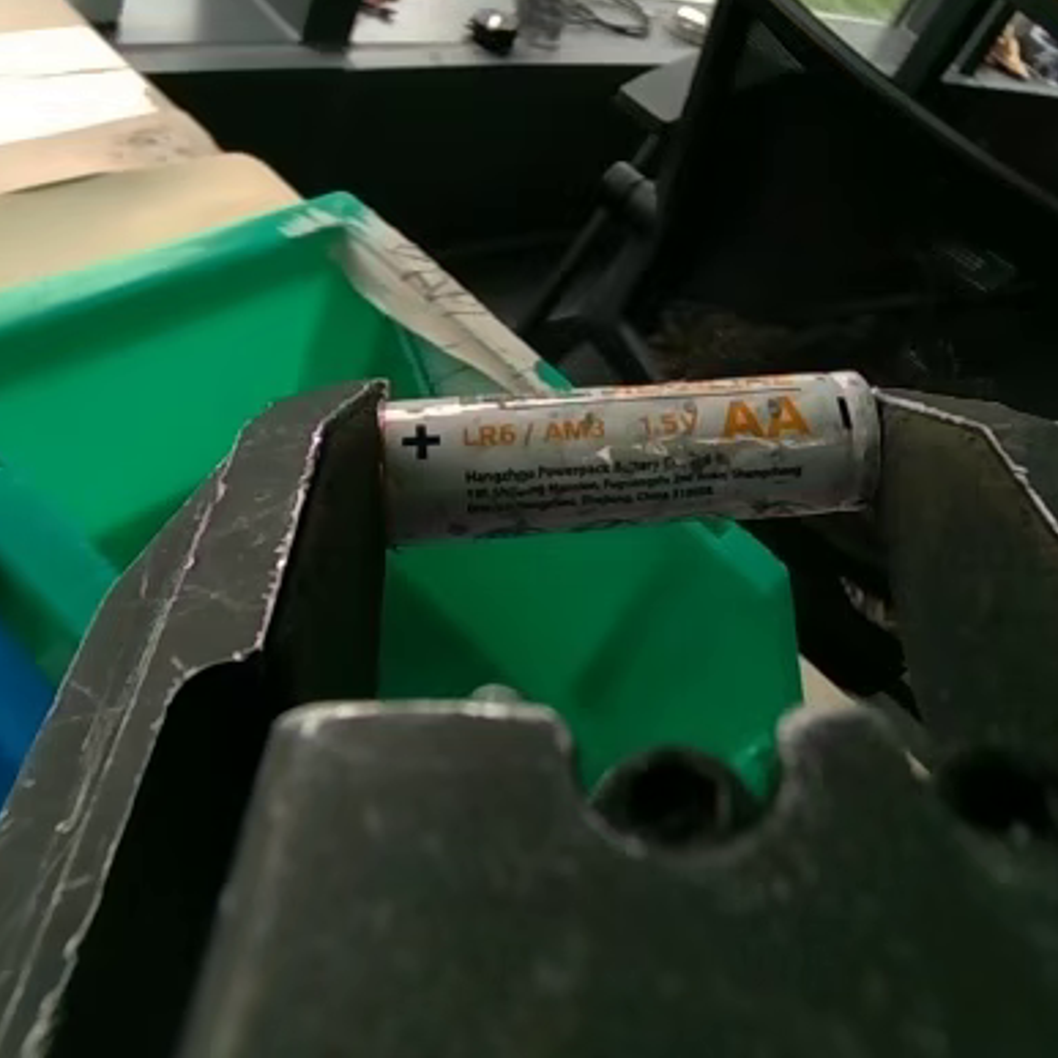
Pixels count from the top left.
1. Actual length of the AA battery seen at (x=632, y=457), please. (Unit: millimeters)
46
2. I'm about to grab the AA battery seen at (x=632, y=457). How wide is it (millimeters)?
13
